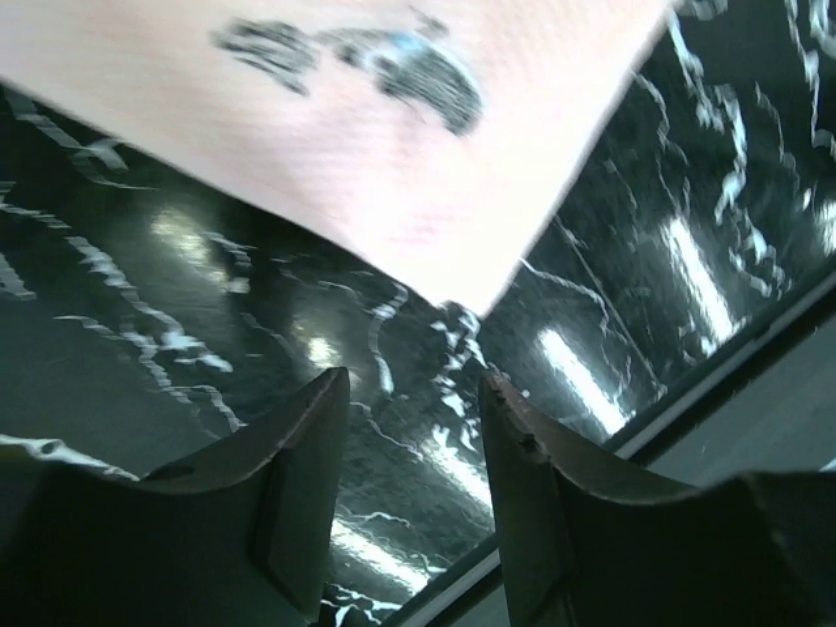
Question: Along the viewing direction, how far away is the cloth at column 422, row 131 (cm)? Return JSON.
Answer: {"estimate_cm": 17.9}

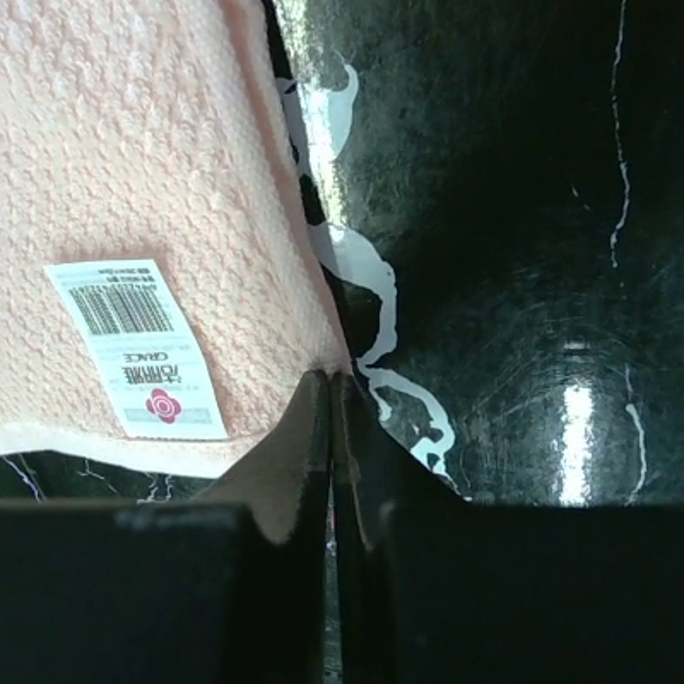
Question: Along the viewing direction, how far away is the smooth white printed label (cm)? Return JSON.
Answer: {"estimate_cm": 15.5}

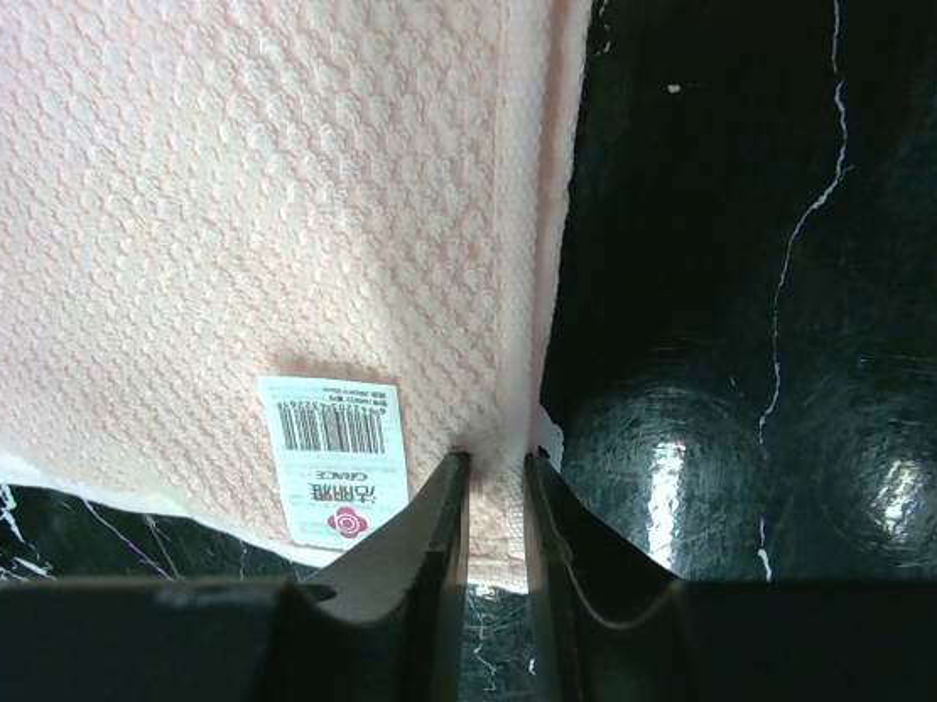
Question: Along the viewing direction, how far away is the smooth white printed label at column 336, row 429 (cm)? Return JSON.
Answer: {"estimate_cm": 15.0}

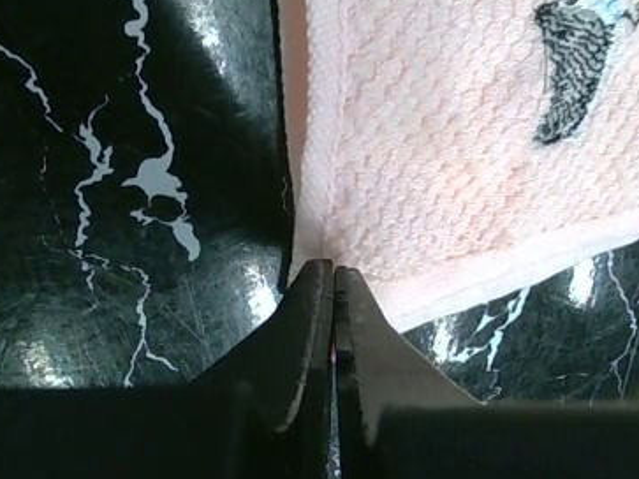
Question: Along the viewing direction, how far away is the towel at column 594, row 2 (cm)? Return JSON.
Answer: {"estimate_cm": 14.1}

